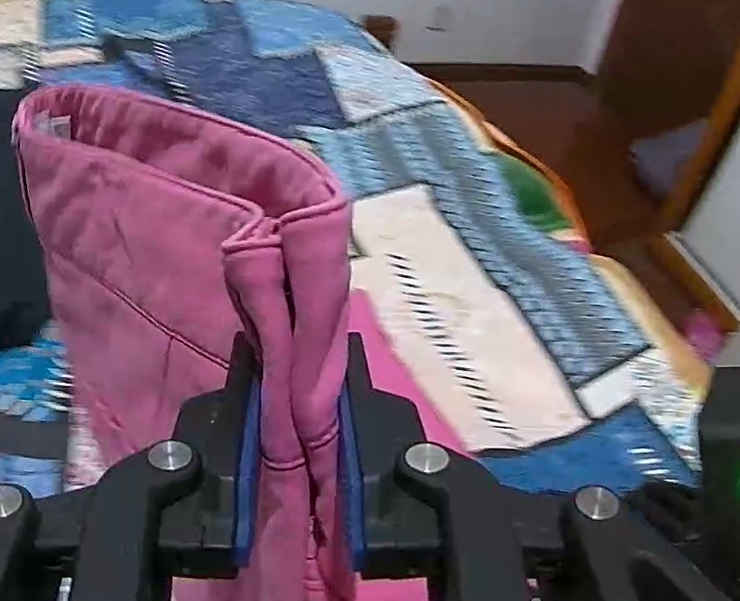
Question: I want to know how far the point at <633, 106> is from the camera. Answer in a sentence.
Answer: Relative to the camera, the point at <633, 106> sits at a depth of 2033 mm.

Question: depth from camera for the point at <537, 63>
Answer in a sentence.
Answer: The estimated depth of the point at <537, 63> from the camera is 2163 mm.

Question: Estimate how far from the lens the point at <61, 78> is. Answer in a sentence.
Answer: The image puts the point at <61, 78> at a depth of 586 mm.

